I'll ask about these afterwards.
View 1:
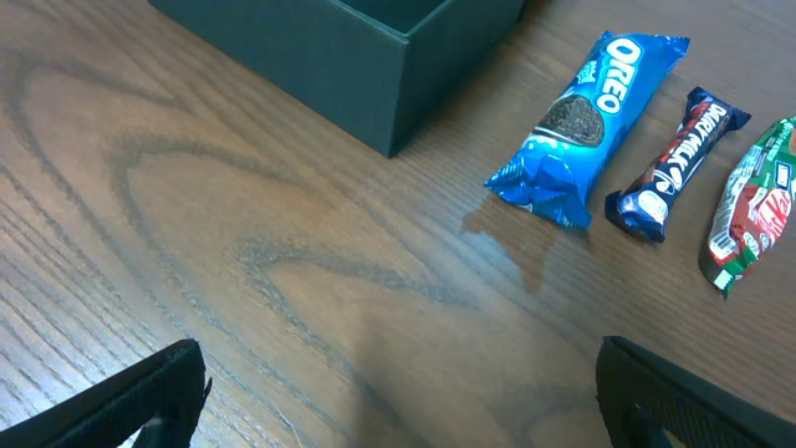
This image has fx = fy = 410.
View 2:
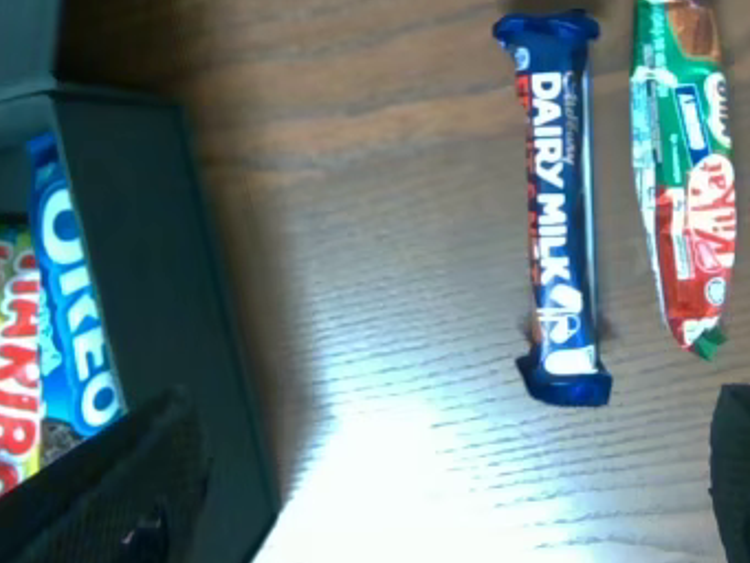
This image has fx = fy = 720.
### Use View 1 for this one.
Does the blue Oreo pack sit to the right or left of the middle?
Right

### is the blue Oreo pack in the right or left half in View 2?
Left

